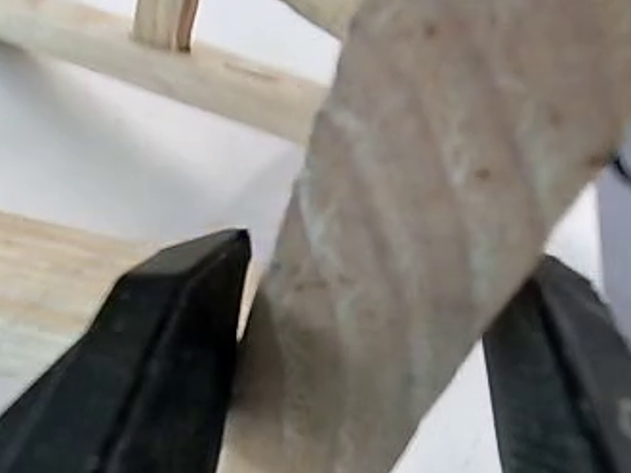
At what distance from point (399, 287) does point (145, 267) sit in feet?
0.108

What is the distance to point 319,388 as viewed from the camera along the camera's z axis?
0.262 feet

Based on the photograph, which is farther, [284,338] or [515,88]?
[284,338]

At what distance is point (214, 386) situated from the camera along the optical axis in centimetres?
7.9

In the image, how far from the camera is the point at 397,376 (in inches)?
2.94

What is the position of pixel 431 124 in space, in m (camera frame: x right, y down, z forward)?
(0.013, -0.012, 0.061)

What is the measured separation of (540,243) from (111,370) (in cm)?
4.8

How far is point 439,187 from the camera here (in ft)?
0.205

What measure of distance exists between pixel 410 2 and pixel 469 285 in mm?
32

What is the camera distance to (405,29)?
0.196 feet

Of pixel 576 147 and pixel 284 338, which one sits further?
pixel 284 338

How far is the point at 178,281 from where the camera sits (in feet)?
0.239

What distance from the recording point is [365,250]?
6.9 cm

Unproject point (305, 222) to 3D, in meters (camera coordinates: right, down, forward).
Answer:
(-0.001, -0.002, 0.072)

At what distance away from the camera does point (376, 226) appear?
0.220 feet

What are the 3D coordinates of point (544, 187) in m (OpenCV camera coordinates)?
(0.024, -0.005, 0.060)

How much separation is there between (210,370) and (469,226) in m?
0.038

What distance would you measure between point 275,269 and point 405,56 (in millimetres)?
33

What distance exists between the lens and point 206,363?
0.248ft

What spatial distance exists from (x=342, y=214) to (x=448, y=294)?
0.016 metres
